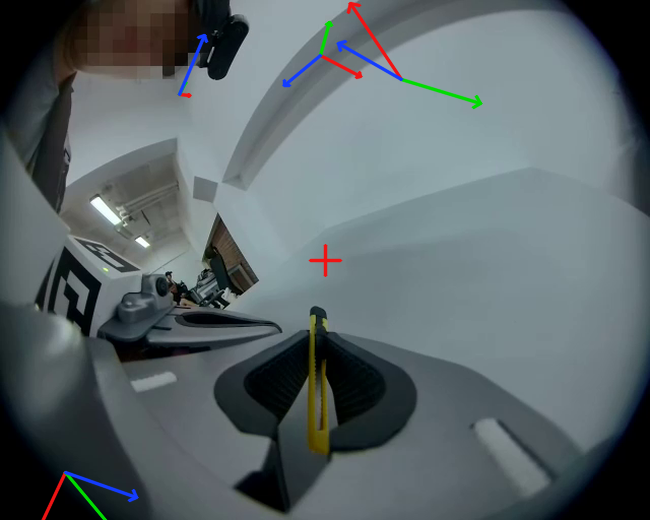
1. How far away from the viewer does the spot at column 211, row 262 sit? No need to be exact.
1.73 meters
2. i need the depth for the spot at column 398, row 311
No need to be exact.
0.16 meters
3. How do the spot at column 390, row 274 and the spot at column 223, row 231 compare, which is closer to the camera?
the spot at column 390, row 274
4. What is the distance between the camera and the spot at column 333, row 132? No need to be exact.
0.57 meters
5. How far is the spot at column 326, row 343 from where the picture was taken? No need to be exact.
0.10 meters
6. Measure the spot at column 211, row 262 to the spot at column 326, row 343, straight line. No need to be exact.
2.19 meters
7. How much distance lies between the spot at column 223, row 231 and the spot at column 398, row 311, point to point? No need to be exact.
2.58 meters
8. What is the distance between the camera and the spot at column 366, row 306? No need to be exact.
0.19 meters
